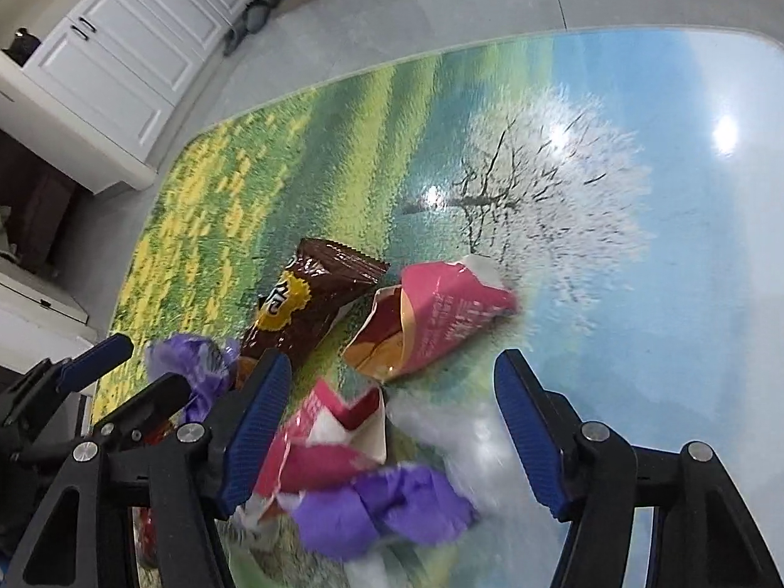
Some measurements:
<question>If the brown snack wrapper at [327, 275] marks the destination, how far should the pink wrapper at [421, 317] travel left/right, up/down and forward/back as the camera sees it? I need it in cm.</question>
<answer>4.3 left / 1.5 up / 3.4 forward</answer>
<question>Can you confirm whether the pink wrapper at [421, 317] is narrower than 2 cm? (yes/no)</question>
<answer>no</answer>
